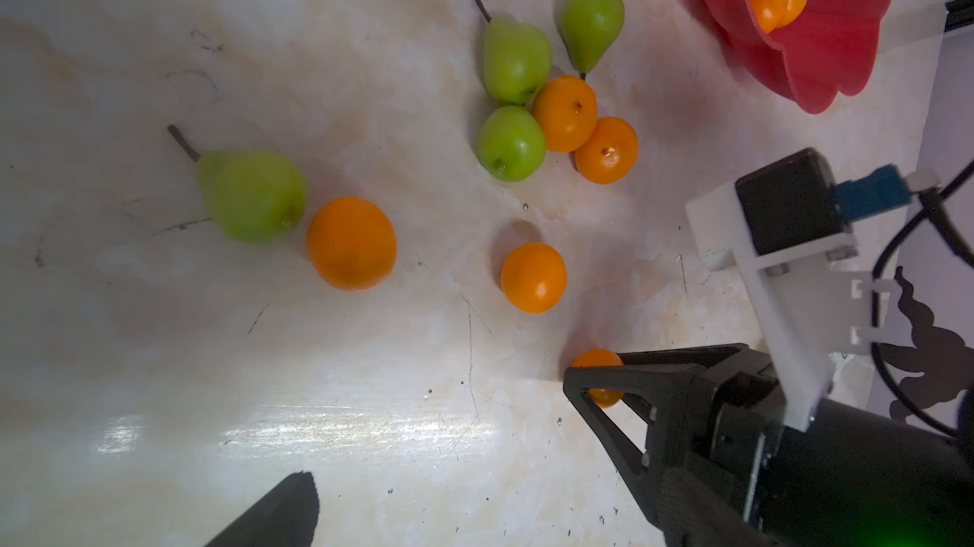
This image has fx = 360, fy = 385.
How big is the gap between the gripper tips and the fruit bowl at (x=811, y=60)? 15.0 inches, roughly.
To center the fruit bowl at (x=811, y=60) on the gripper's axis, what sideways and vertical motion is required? The gripper should go 10.1 inches to the right and 4.4 inches up.
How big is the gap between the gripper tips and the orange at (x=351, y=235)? 3.5 inches, roughly.
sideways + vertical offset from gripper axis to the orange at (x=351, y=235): The alignment correction needed for the orange at (x=351, y=235) in the gripper's frame is 1.8 inches to the left and 1.9 inches up.
